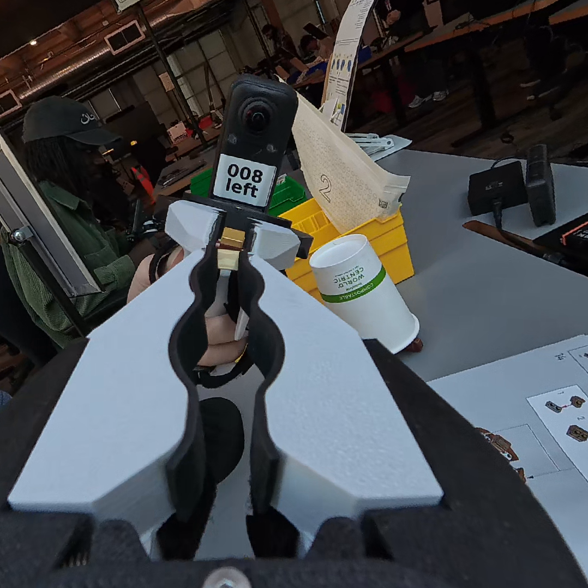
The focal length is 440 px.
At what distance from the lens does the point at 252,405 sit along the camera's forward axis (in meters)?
0.505

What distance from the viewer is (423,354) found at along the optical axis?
469 millimetres

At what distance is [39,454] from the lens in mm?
66

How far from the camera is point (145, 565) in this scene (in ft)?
0.169

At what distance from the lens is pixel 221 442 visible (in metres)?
0.444

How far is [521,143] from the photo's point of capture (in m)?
2.787

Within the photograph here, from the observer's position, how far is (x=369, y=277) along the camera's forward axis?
43.7 cm

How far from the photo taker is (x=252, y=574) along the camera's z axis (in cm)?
5.2
